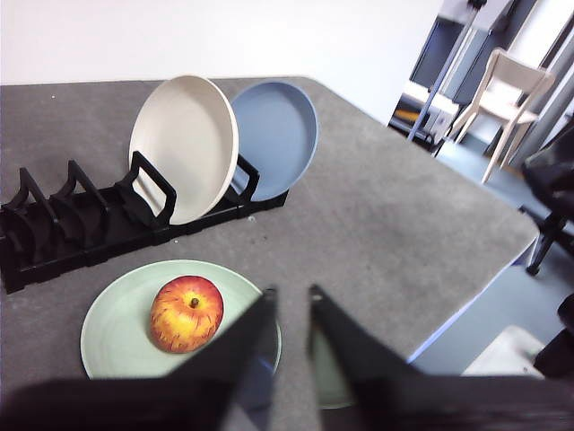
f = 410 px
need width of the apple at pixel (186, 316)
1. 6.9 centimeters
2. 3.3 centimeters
1
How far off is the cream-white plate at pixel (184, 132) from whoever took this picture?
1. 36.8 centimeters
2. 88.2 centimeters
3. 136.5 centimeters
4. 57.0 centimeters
4
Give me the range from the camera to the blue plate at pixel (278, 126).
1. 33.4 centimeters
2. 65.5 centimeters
2
